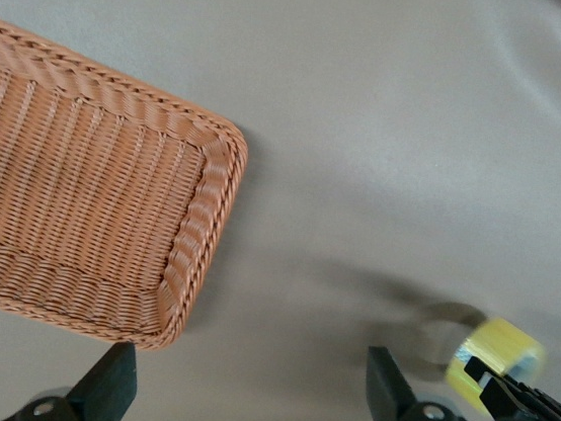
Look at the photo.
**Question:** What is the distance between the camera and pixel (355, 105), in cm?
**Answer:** 43.9cm.

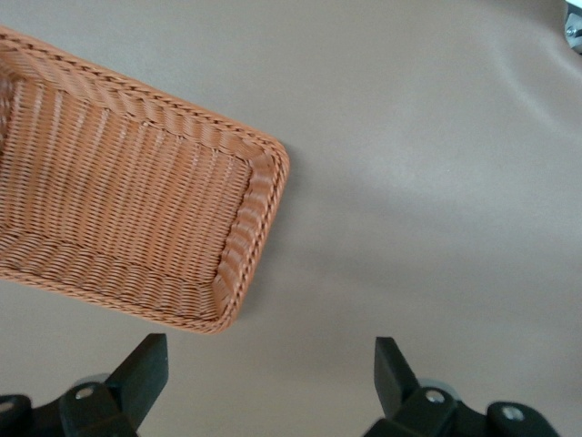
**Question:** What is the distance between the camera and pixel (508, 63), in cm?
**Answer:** 46.5cm.

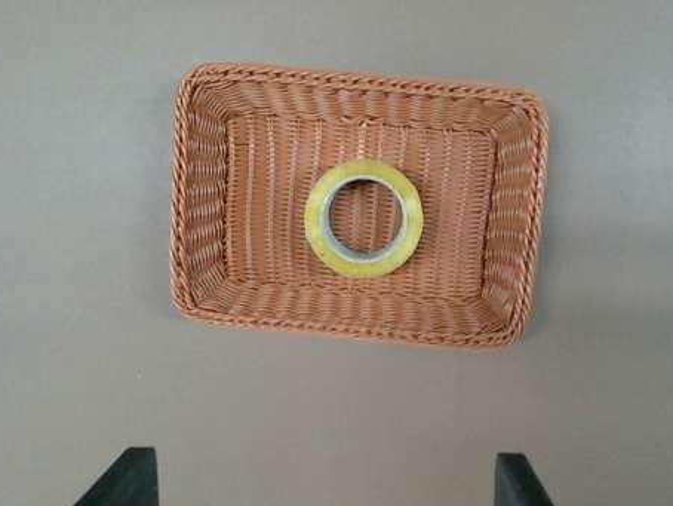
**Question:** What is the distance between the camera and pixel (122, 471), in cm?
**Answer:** 13.6cm.

